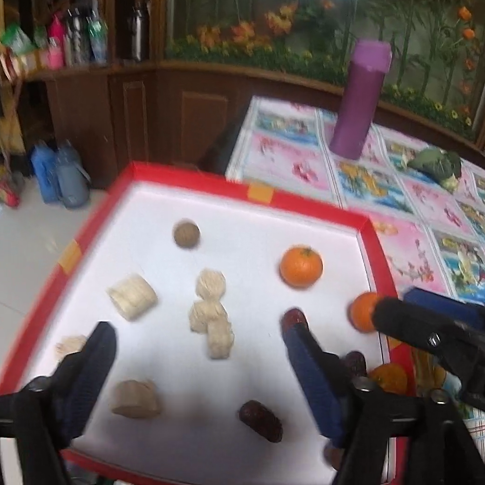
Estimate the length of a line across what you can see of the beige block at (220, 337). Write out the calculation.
Real span ≈ 2.8 cm
Edge pixels: (220, 316), (220, 359)
Span in pixels = 359 - 316 = 43 px
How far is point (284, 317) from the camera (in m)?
0.20
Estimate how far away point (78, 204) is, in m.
1.50
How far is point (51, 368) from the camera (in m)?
0.16
